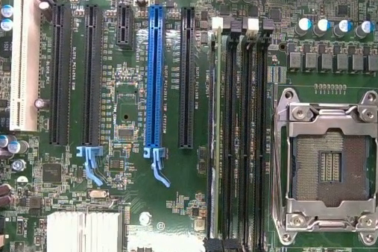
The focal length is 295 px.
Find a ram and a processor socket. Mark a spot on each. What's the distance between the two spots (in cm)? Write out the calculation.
Ram: pixel (212, 128), depth ≈ 19.2 cm
Processor socket: pixel (333, 166), depth ≈ 19.4 cm
Difference in the image plane ≈ 8.4 cm
Depth difference = 19.4 − 19.2 = 0.2 cm
Straight-line distance = √(difference in the image plane² + depth difference²) = √(8.4² + 0.2²) = 8.4 cm
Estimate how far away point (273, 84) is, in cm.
19.6
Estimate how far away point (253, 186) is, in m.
0.194
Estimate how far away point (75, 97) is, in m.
0.193
